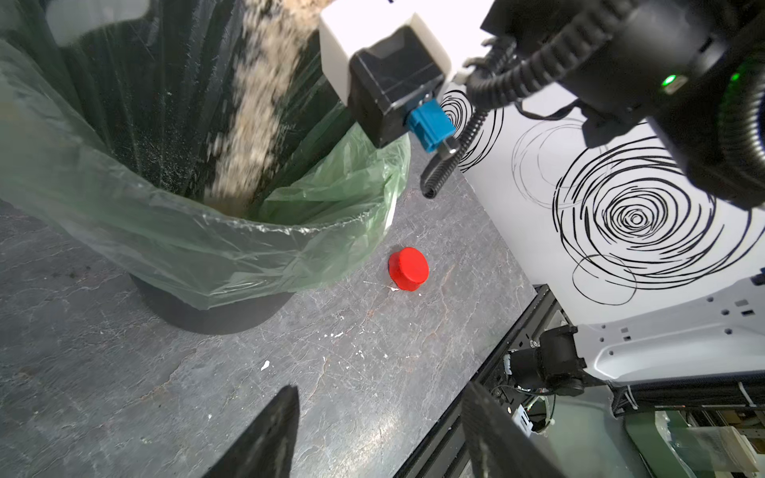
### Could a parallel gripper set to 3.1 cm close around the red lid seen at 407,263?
Nope

